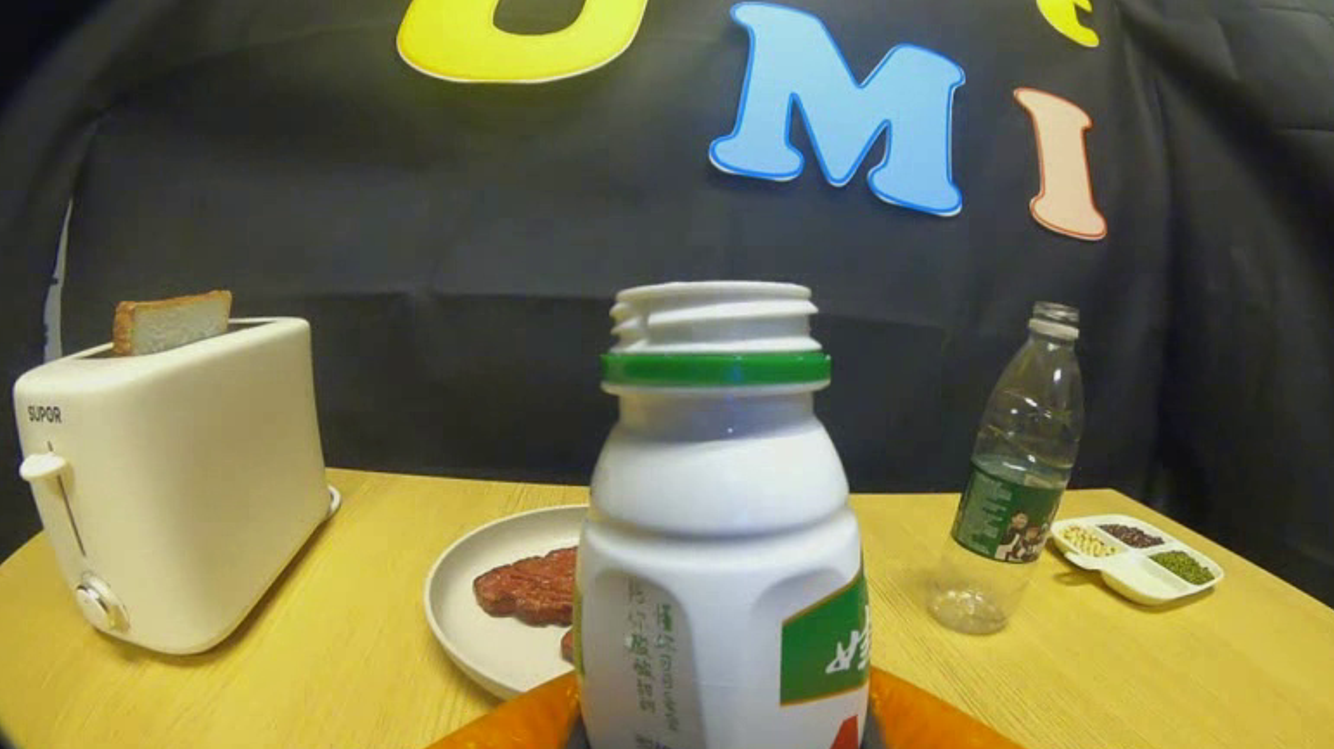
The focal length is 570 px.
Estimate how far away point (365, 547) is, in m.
0.305
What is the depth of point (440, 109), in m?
0.401
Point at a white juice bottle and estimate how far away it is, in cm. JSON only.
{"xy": [720, 582], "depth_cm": 8.0}
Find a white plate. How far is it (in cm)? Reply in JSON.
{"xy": [469, 609], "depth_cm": 26.0}
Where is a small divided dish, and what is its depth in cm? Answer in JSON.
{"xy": [1137, 556], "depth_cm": 40.5}
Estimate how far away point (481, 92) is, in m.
0.410
